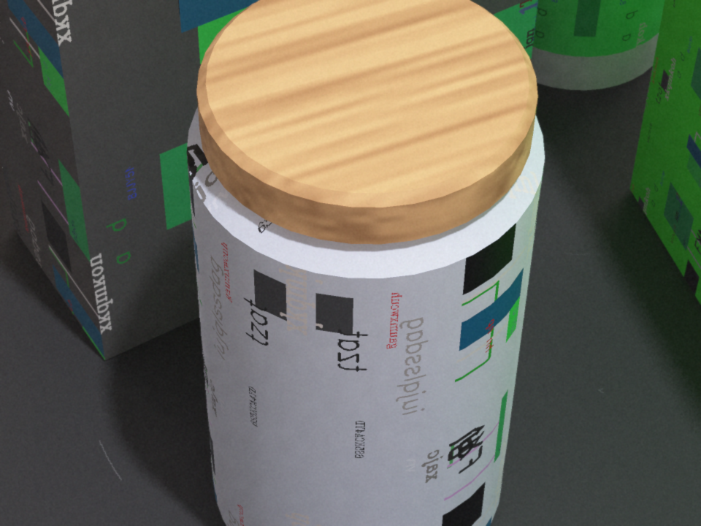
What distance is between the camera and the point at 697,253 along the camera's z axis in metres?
0.528

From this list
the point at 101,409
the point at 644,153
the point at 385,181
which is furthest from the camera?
the point at 644,153

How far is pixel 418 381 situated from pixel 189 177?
68 millimetres

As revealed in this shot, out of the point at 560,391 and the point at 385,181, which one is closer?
the point at 385,181

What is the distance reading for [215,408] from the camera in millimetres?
438

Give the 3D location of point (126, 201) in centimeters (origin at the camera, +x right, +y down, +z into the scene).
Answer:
(-6.0, -1.7, 47.7)

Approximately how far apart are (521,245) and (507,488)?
0.122 meters

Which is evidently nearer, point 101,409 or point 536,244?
point 101,409

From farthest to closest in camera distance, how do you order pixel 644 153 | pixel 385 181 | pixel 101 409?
1. pixel 644 153
2. pixel 101 409
3. pixel 385 181

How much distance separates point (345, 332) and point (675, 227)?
0.190m

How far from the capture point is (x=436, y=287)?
373 millimetres

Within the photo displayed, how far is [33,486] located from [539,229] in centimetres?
17.7

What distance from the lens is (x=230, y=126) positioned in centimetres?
36.8

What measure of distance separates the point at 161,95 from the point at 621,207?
17.3cm

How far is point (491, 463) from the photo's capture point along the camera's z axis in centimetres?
44.8

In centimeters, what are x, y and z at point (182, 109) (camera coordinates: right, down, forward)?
(-4.4, -4.0, 46.6)

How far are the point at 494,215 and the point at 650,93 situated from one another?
174 millimetres

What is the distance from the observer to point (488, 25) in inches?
15.35

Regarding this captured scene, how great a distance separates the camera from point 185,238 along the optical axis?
50.2 centimetres

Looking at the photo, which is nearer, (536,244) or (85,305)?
(85,305)

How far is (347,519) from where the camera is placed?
434mm

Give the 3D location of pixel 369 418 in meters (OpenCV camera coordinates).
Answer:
(0.004, 0.035, 0.403)

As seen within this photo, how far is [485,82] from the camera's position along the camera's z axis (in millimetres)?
378
